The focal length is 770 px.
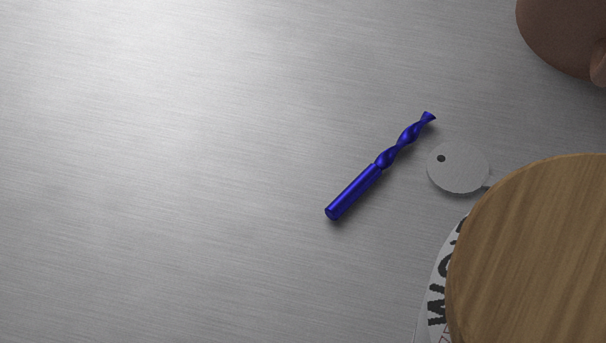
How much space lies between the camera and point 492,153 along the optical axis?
13.93 inches

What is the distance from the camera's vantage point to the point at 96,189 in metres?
0.35

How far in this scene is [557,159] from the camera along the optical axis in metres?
0.20

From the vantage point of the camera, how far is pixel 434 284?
7.99 inches

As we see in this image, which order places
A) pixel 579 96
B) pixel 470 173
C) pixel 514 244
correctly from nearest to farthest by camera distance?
pixel 514 244 → pixel 470 173 → pixel 579 96

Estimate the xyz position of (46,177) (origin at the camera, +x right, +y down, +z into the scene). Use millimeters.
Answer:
(-117, 3, 351)

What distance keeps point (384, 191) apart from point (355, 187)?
0.051ft

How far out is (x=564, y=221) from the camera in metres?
0.19

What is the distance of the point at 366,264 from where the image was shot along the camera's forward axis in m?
0.33

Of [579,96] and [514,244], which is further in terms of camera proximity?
[579,96]

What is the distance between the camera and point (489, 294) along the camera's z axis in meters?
0.18

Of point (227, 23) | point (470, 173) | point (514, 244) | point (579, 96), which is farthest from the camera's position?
point (227, 23)

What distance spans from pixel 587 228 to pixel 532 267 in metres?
0.02

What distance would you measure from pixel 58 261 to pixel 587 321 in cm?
22.7

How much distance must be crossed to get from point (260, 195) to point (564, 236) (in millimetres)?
176

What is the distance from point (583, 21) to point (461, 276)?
0.686 feet

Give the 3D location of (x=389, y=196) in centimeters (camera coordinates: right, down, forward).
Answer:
(3.8, 1.1, 34.3)

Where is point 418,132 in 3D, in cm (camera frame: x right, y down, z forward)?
(5.4, -1.8, 35.6)

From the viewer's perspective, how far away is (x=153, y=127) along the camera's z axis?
365 millimetres

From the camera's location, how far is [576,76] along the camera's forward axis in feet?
1.23

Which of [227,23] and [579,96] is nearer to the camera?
[579,96]

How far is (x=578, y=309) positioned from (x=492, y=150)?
183 millimetres
